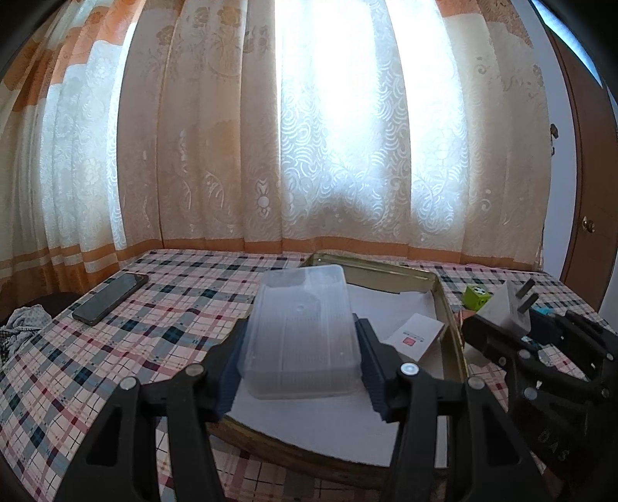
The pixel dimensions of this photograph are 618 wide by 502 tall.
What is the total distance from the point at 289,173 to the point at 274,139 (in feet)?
0.238

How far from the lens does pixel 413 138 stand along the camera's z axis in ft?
1.261

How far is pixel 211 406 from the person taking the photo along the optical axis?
0.206ft

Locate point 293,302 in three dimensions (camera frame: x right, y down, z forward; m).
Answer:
(-0.004, 0.020, 0.118)

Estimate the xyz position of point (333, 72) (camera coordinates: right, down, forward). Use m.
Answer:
(0.063, -0.381, 0.350)

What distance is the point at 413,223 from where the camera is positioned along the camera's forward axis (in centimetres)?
46.4

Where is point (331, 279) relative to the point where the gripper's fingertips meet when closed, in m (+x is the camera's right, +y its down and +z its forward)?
(0.017, -0.026, 0.002)

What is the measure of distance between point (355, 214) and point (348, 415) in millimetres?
403

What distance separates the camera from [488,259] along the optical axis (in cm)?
46.4

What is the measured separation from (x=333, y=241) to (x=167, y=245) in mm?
416

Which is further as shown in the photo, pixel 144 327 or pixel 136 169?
pixel 136 169

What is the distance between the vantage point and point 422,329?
0.719 feet

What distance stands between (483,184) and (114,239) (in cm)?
92.7

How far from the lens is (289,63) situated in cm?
33.7

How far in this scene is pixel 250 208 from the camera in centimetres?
47.7

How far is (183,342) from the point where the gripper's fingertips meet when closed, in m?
0.181

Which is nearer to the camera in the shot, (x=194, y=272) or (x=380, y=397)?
(x=380, y=397)

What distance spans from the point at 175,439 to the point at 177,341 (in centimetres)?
22.7

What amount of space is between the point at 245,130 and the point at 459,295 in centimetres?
50.0

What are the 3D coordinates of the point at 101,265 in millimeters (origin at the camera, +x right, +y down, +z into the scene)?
(-584, 2, 504)

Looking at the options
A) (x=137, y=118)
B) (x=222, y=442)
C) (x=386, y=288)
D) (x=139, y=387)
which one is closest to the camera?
(x=139, y=387)

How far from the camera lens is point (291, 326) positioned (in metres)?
0.105

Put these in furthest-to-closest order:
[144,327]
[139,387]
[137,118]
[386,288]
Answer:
1. [137,118]
2. [386,288]
3. [144,327]
4. [139,387]

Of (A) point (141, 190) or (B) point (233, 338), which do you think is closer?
(B) point (233, 338)

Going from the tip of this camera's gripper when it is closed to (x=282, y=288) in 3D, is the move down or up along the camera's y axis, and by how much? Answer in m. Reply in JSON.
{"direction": "up", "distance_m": 0.021}

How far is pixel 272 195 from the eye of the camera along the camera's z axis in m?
0.458

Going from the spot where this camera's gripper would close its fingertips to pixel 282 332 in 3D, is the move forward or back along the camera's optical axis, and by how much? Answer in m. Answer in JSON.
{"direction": "back", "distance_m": 0.028}
